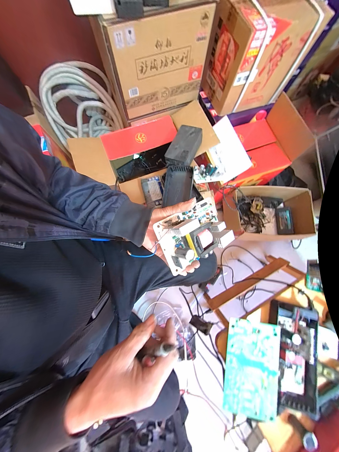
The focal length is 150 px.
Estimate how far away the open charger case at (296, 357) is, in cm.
29.7
